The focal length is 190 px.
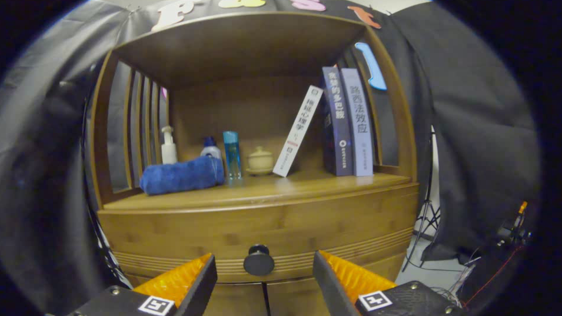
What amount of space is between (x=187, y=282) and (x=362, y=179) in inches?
12.20

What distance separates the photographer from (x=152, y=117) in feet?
1.504

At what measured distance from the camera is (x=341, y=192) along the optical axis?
0.862 feet

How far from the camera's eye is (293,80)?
61.7 cm

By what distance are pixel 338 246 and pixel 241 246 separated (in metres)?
0.145

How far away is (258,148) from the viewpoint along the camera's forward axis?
53.3 centimetres

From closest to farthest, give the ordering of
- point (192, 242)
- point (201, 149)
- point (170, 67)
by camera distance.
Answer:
point (192, 242) → point (170, 67) → point (201, 149)

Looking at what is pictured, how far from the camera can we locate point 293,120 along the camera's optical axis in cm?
61.2

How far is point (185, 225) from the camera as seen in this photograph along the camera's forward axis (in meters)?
0.226

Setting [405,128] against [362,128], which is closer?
[405,128]

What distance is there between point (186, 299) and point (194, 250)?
19.4 cm

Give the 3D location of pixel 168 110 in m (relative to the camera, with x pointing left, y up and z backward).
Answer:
(0.358, 0.192, -0.534)

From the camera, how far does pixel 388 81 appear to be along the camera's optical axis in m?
0.301

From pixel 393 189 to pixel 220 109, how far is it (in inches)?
21.16

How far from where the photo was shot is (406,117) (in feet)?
0.913

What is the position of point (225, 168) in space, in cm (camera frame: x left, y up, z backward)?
(16.2, -3.4, -55.1)

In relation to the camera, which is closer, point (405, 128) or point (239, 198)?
point (239, 198)

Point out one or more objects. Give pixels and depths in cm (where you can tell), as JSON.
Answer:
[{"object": "white pump bottle", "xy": [168, 146], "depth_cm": 47.3}, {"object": "round dark knob", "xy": [258, 260]}, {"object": "white book", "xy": [299, 131], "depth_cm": 43.4}, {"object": "blue bottle", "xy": [231, 155], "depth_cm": 51.1}, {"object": "small cream jar", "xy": [260, 160], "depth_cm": 49.5}, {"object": "drawer", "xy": [260, 231], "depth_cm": 23.9}]
